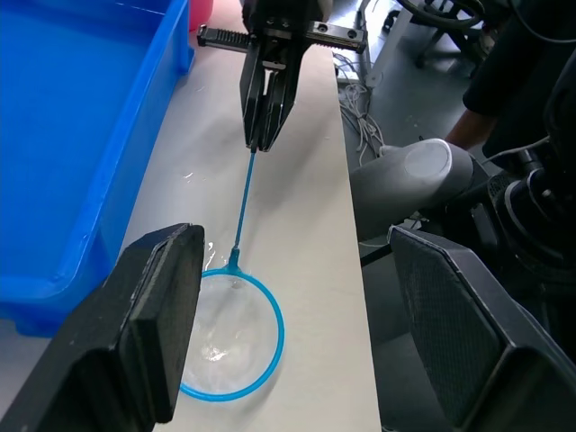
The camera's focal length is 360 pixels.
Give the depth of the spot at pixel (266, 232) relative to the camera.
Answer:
Approximately 26.1 centimeters.
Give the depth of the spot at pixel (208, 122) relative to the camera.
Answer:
Approximately 30.9 centimeters.
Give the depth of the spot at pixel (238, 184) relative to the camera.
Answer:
Approximately 27.8 centimeters.
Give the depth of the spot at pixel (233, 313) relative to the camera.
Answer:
Approximately 22.0 centimeters.
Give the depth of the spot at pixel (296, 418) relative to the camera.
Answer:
Approximately 19.8 centimeters.
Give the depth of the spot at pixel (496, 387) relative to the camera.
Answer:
Approximately 5.9 centimeters.
